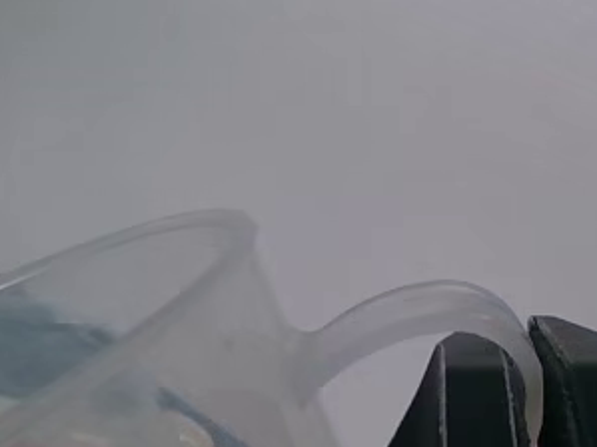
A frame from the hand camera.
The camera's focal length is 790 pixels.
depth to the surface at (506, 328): 89 millimeters
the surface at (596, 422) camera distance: 69 millimeters
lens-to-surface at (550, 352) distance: 83 millimeters
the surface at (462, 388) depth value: 75 millimeters
